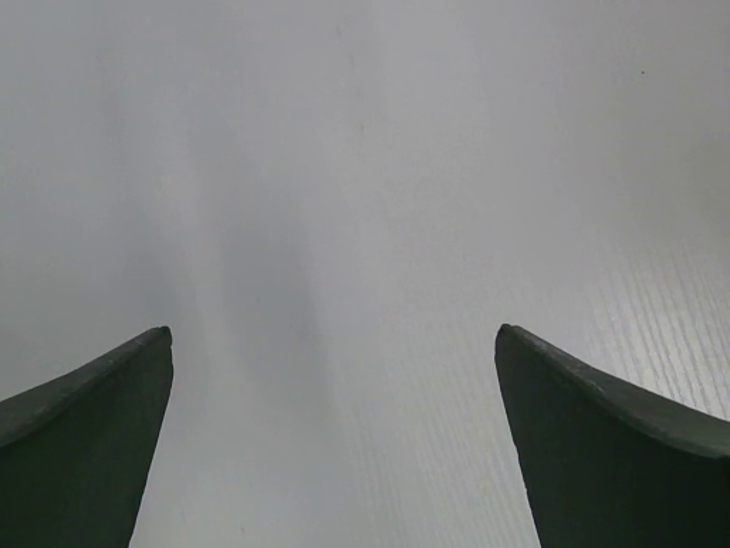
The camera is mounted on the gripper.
Tell me the distance from the viewpoint to the counter at column 337, row 139. Answer in a sentence. Answer: The distance from the camera to the counter at column 337, row 139 is 298 mm.
Depth to the spot at column 273, row 420, please. Answer in a sentence. Answer: The spot at column 273, row 420 has a depth from the camera of 289 mm.
Judging from the image, how far is the spot at column 273, row 420 from the counter at column 337, row 139? Answer in a sentence. Answer: In the real scene, the spot at column 273, row 420 and the counter at column 337, row 139 are separated by 153 mm, point to point.
I'd like the distance from the camera to the spot at column 619, row 138. Answer in a sentence. Answer: The range from the camera to the spot at column 619, row 138 is 288 mm.
What's the straight distance from the spot at column 578, row 474 over to the spot at column 297, row 432? Answer in a sentence. Answer: The distance of the spot at column 578, row 474 from the spot at column 297, row 432 is about 206 mm.
distance from camera to the spot at column 200, row 325? Answer in a sentence. Answer: From the lens, the spot at column 200, row 325 is about 295 mm away.
What is the true 3D distance from the spot at column 200, row 325 to the spot at column 199, row 288? Answer in a sentence. Answer: The actual distance between the spot at column 200, row 325 and the spot at column 199, row 288 is close to 20 mm.
Tell me how far into the scene the spot at column 297, row 432 sits, measured from the camera. Answer in a sentence. Answer: Seen from the camera, the spot at column 297, row 432 lies at a depth of 287 mm.
